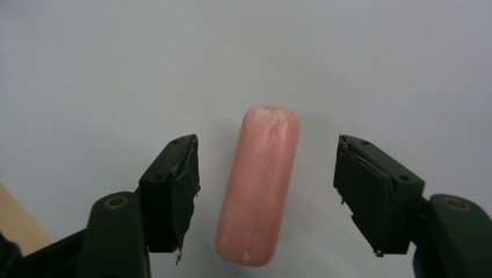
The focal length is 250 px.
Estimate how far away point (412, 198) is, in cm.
6.7
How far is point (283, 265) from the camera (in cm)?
15.7
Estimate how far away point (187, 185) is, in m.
0.083
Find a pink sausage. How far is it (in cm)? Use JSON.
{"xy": [252, 212], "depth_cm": 11.3}
